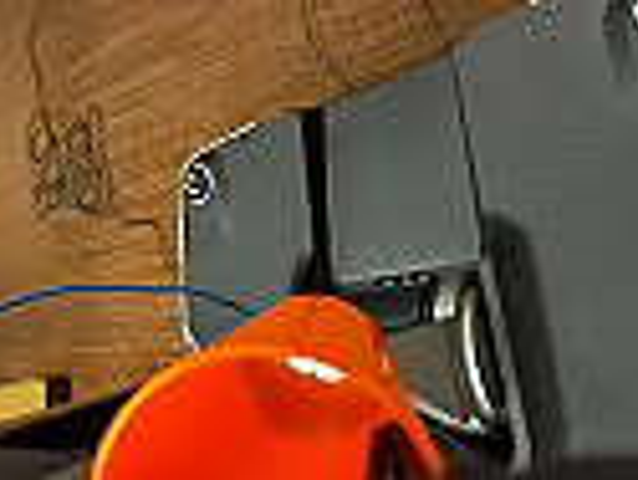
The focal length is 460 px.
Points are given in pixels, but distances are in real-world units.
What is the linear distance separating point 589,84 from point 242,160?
1.331 feet

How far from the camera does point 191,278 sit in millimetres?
658

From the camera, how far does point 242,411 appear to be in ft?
0.536

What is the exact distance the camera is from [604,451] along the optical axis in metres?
0.349

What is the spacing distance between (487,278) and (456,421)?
0.369 ft

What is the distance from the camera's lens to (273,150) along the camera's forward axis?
589mm

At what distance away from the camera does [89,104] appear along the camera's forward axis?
43.72 inches

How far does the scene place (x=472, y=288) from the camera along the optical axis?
36.0 centimetres

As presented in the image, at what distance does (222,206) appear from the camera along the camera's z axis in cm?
63.1

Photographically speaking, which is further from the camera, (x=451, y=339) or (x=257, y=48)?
(x=257, y=48)

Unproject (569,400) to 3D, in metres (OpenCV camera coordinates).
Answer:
(0.200, 0.129, 0.361)

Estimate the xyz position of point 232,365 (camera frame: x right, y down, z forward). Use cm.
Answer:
(-2.8, 4.1, 15.1)

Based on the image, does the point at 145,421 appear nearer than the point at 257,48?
Yes

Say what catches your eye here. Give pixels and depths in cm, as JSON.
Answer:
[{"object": "orange bowl", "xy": [273, 400], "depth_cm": 17.2}]

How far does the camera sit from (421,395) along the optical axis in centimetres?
32.2

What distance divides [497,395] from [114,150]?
102.1 centimetres

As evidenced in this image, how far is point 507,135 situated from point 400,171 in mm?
135

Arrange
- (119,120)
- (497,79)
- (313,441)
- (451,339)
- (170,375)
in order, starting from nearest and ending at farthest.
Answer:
(170,375) < (313,441) < (451,339) < (497,79) < (119,120)
